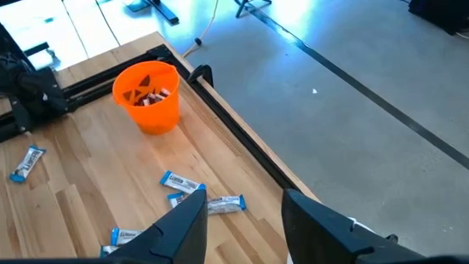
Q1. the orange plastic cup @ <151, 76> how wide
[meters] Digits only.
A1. 0.141

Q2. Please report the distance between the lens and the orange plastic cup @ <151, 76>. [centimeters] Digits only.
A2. 67.4

